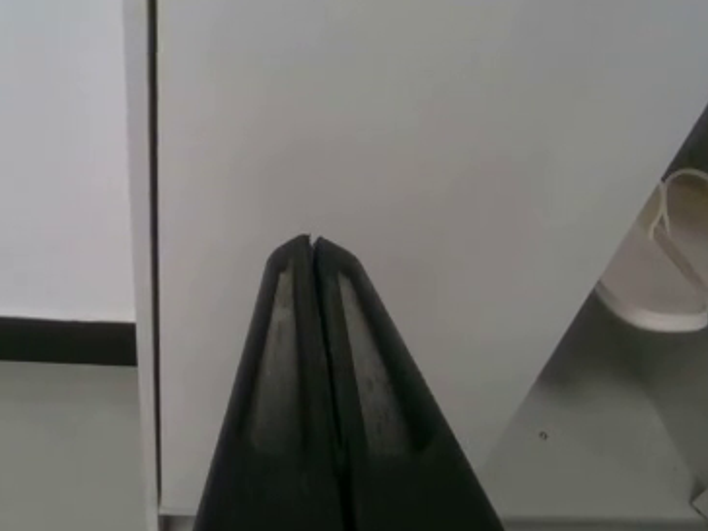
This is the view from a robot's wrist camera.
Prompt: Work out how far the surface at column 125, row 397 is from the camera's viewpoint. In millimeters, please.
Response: It's 796 mm away.

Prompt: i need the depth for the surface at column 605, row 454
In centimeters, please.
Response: 71.8 cm.

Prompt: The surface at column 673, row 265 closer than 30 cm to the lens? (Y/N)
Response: N

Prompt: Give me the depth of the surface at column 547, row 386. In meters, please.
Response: About 0.761 m from the camera.

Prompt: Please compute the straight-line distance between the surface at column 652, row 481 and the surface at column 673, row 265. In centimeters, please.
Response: That's roughly 28.1 cm.

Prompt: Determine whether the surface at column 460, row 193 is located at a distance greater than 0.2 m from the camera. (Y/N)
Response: Y

